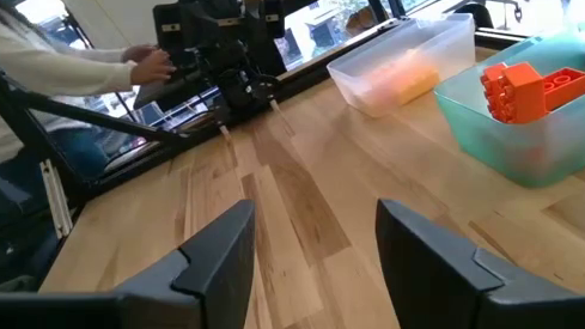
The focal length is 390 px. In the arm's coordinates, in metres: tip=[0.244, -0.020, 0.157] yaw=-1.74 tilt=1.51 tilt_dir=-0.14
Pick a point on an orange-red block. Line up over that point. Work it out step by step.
Orange-red block: at (570, 81)
Going straight down, the gripper lands: below the image
Gap right in the image ~ 0.228 m
Gap up in the image ~ 0.278 m
Image right, in the arm's axes = (cos(yaw), sin(yaw)) = (cos(-1.74), sin(-1.74)) = (-0.168, -0.986)
Image up, in the arm's axes = (-sin(yaw), cos(yaw)) = (0.986, -0.168)
Move = gap right * image right + gap up * image up = 0.228 * (-0.168, -0.986) + 0.278 * (0.986, -0.168) = (0.236, -0.272) m
Target = tip + move = (0.244, -0.020) + (0.236, -0.272) = (0.480, -0.292) m
Distance to move = sqrt(0.236**2 + (-0.272)**2) = 0.360 m
Lined up to begin with (within 0.02 m)? 0.360 >= 0.02, so no
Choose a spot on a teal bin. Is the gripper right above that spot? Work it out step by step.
Teal bin: at (537, 151)
Going straight down, the gripper lands: below the image
Gap right in the image ~ 0.137 m
Gap up in the image ~ 0.168 m
Image right, in the arm's axes = (cos(yaw), sin(yaw)) = (cos(-1.74), sin(-1.74)) = (-0.168, -0.986)
Image up, in the arm's axes = (-sin(yaw), cos(yaw)) = (0.986, -0.168)
Move = gap right * image right + gap up * image up = 0.137 * (-0.168, -0.986) + 0.168 * (0.986, -0.168) = (0.143, -0.163) m
Target = tip + move = (0.244, -0.020) + (0.143, -0.163) = (0.387, -0.183) m
Distance to move = sqrt(0.143**2 + (-0.163)**2) = 0.217 m
Lined up (within 0.02 m)? 0.217 >= 0.02, so no
